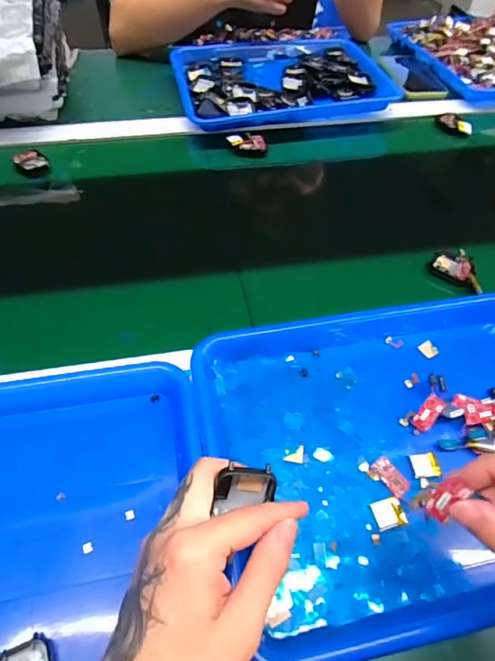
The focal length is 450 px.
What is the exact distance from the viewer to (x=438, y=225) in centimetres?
155.0

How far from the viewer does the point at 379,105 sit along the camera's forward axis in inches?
26.16

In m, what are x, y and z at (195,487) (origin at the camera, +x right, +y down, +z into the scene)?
(-0.029, 0.089, 0.253)

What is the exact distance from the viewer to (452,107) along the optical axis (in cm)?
72.0

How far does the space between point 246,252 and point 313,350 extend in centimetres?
70.1

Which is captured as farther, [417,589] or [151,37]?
[151,37]

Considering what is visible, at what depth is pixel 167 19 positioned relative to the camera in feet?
2.467

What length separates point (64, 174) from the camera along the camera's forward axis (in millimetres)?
691

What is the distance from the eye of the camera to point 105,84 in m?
0.752

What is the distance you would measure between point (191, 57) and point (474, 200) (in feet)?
3.489

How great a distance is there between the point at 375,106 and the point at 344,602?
64.6 cm

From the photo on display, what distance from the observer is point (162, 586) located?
212 millimetres

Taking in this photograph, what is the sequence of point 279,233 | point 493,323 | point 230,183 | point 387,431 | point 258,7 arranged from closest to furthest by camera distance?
1. point 387,431
2. point 493,323
3. point 258,7
4. point 230,183
5. point 279,233

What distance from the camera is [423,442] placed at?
1.211ft

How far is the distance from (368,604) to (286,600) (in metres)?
0.055

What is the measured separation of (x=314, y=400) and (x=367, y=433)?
2.02 inches

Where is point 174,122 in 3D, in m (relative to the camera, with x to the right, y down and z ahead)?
(-0.105, -0.300, 0.644)

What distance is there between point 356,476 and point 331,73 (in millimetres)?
644

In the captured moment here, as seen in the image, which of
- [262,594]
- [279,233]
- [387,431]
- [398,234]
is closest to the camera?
[262,594]

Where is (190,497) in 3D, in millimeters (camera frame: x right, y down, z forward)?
(-32, 93, 249)

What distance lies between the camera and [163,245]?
101.1cm

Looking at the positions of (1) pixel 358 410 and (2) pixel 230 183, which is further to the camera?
(2) pixel 230 183
